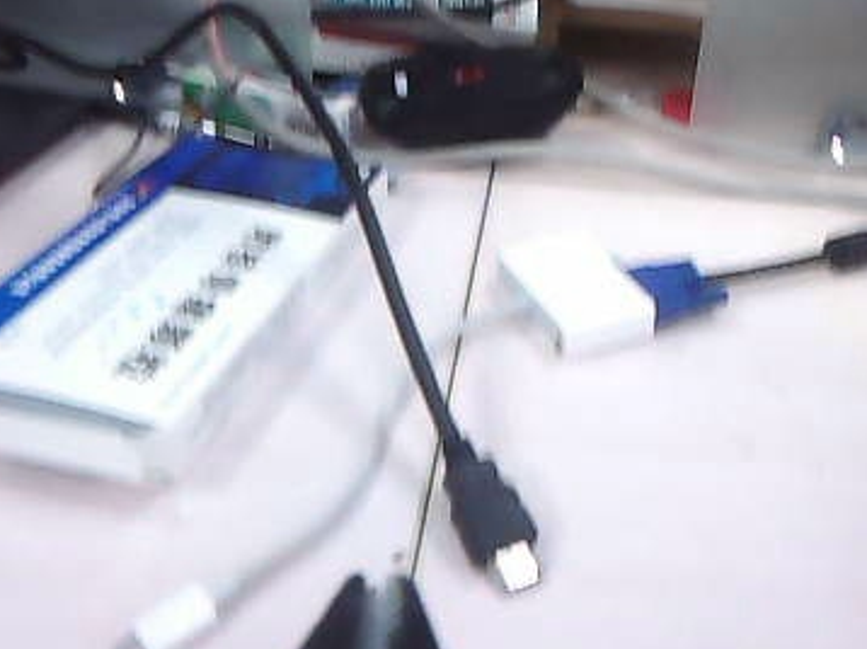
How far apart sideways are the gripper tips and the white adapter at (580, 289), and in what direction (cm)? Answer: 4.3 cm to the right
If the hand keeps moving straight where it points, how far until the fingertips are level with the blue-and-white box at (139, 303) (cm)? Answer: 25.3 cm
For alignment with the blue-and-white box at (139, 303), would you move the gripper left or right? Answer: left
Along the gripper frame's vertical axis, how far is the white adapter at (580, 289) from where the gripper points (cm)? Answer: 16.3 cm down
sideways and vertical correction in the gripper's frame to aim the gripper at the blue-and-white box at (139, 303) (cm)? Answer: 11.6 cm to the left / 14.9 cm down
